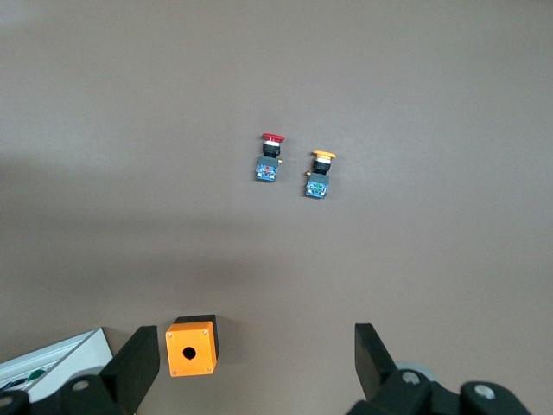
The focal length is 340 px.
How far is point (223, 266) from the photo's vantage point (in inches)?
23.49

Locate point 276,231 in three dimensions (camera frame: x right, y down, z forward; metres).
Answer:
(-0.003, 0.039, 0.591)

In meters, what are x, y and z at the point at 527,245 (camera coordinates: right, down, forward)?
(0.442, 0.064, 0.588)

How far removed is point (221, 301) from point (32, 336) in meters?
0.36

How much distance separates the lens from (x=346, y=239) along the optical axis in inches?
23.26

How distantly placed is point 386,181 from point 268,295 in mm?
289

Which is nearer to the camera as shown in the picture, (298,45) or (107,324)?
(298,45)

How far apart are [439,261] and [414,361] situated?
191 millimetres

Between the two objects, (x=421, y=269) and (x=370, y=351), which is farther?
(x=421, y=269)

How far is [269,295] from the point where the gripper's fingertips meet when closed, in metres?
0.45

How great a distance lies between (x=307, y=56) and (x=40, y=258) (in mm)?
593

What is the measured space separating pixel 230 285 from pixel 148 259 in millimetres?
154

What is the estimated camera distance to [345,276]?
0.60m

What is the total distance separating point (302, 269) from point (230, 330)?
174 millimetres

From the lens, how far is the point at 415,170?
0.58 metres

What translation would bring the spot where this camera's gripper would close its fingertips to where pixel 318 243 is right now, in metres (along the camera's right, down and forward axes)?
(0.081, 0.001, 0.428)

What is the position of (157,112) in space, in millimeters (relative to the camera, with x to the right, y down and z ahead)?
(-209, -166, 575)

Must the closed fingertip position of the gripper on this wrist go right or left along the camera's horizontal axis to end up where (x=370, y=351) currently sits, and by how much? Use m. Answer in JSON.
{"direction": "right", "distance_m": 0.045}

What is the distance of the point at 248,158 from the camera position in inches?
22.83

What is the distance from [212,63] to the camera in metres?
0.57

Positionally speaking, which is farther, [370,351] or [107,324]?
[107,324]

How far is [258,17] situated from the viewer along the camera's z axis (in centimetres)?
55.9

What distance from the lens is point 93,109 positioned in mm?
575

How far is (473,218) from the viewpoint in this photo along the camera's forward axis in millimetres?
585

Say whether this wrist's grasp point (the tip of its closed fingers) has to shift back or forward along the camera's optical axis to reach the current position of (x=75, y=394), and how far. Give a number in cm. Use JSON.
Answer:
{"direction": "back", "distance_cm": 6.5}
